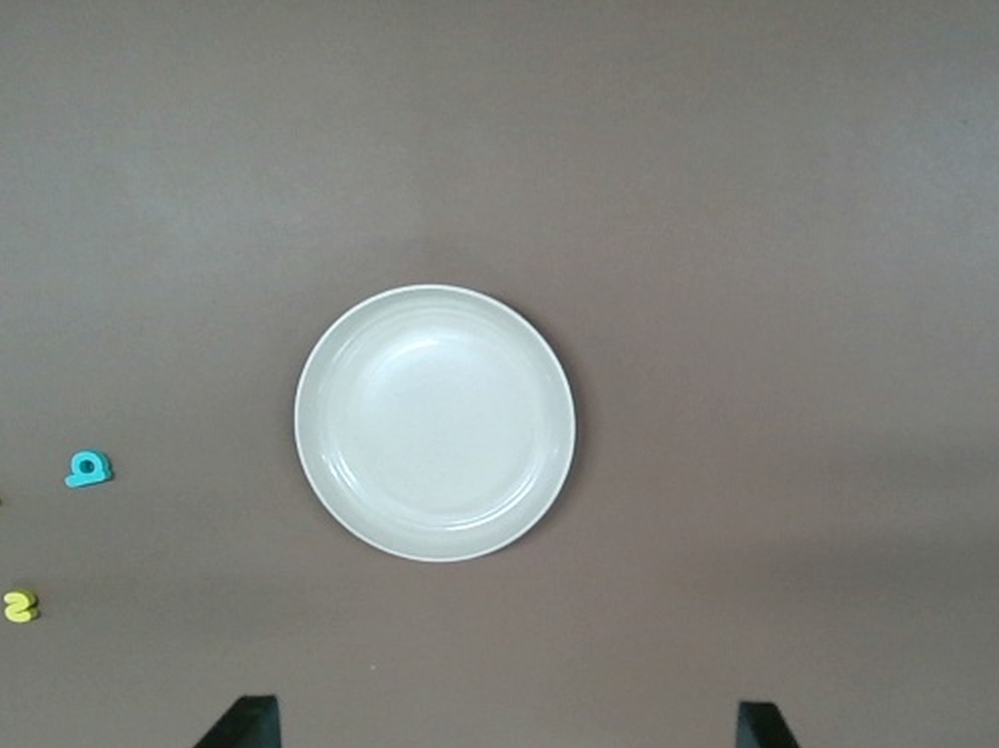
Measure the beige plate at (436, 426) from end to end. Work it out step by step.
Actual size ≈ 20.1 cm
Endpoints: (293, 424), (576, 424)
Apparent size = 576 - 293 = 283 px
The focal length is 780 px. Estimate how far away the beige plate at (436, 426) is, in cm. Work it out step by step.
Distance = focal length × actual size / apparent size = 780 × 20.1 / 283 = 55.4 cm
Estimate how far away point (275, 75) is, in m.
0.532
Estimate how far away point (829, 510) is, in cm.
57.2
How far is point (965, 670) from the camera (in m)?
0.590
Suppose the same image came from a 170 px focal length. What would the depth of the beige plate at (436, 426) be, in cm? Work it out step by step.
Distance = focal length × actual size / apparent size = 170 × 20.1 / 283 = 12.1 cm
